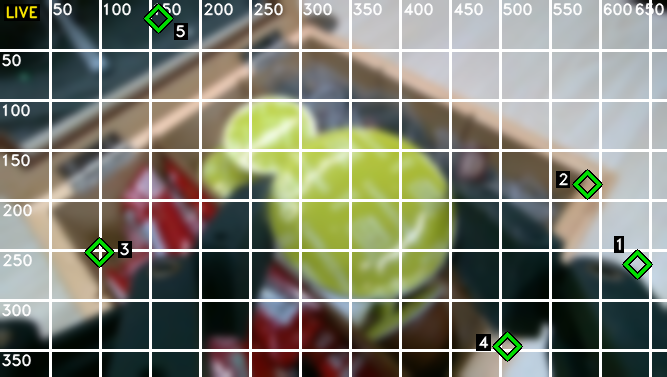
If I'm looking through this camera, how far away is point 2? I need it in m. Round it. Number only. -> 0.17
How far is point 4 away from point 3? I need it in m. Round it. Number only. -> 0.23
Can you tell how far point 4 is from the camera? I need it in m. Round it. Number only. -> 0.14
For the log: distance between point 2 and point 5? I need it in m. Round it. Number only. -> 1.99
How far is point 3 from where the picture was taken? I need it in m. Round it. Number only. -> 0.21
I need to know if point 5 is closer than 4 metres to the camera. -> Yes
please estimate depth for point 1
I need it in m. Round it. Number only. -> 0.22
